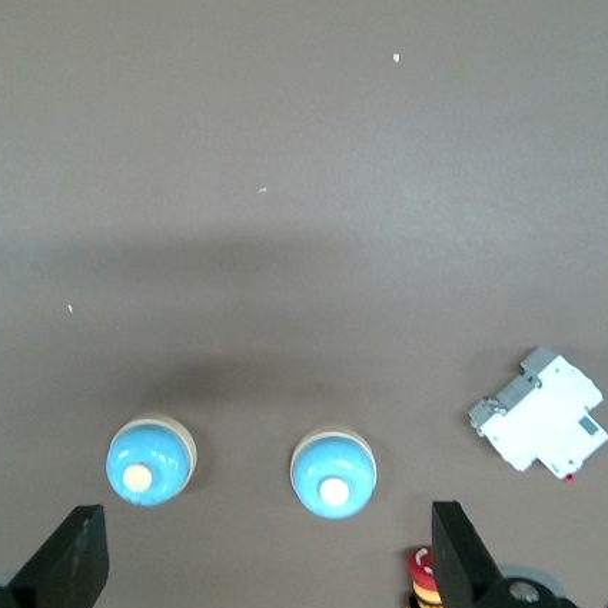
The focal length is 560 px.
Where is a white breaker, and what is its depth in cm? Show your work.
Position in the image: (538, 415)
Edges: (504, 459), (587, 376)
Size in pixels = √((587 − 504)² + (459 − 376)²) = 117 px
Actual size ≈ 7.9 cm
Distance from the camera = focal length × actual size / size in pixels = 560 × 7.9 / 117 = 37.8 cm
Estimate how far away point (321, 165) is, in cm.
38.9
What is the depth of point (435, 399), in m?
0.408
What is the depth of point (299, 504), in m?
0.424
